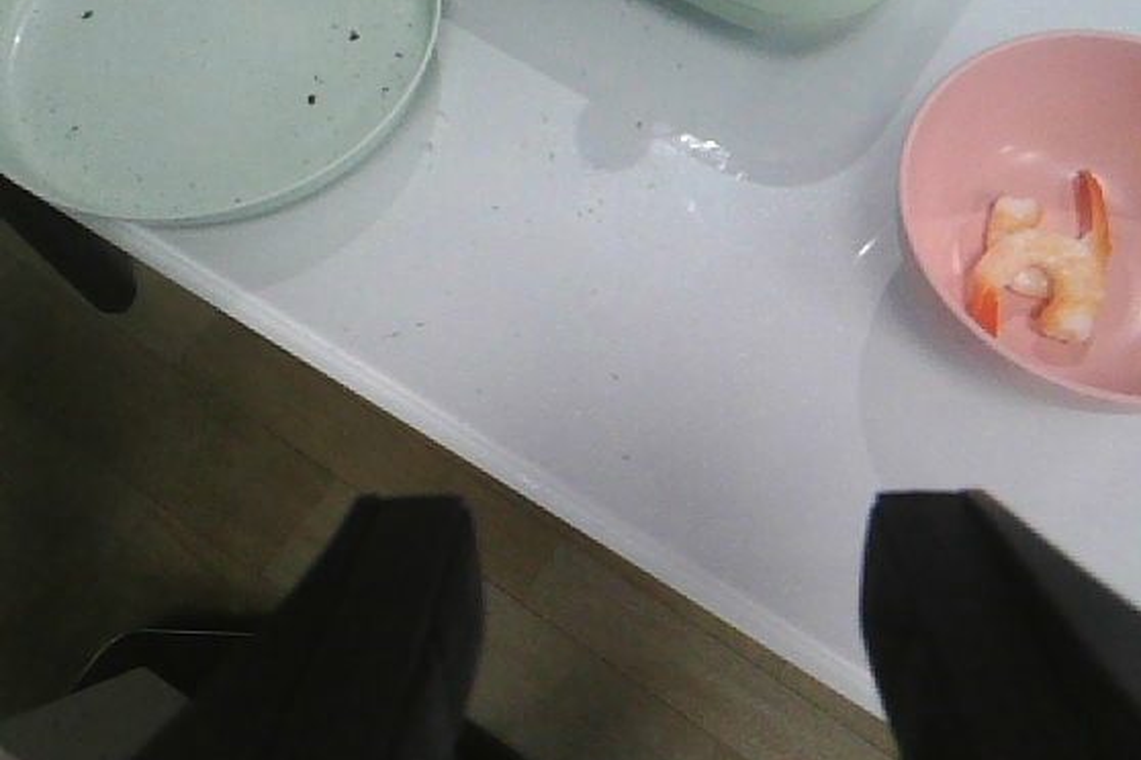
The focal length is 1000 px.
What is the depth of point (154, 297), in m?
1.250
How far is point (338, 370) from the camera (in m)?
0.356
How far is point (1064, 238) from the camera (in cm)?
35.6
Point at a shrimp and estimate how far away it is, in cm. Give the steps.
Location: (1074, 264)
Edges: (990, 246), (1107, 262)
Apparent size = √((1107 − 990)² + (262 − 246)²) = 118 px
Actual size ≈ 4.3 cm
Depth = focal length × actual size ÷ apparent size = 1000 × 4.3 ÷ 118 = 36.4 cm
